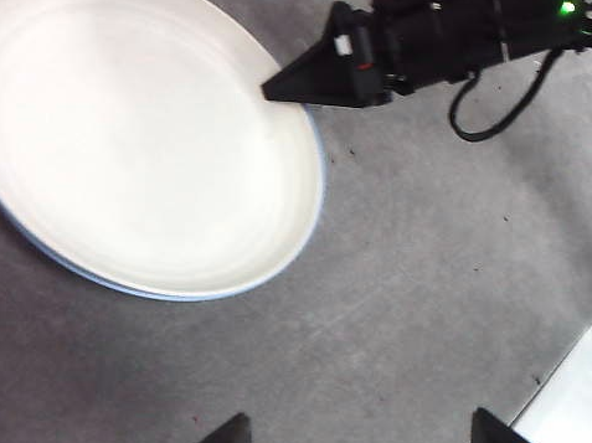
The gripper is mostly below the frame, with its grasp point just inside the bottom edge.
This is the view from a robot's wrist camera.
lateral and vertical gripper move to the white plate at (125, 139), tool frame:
Left: 14.9 centimeters, up: 3.7 centimeters.
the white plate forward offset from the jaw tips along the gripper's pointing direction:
25.9 centimeters.
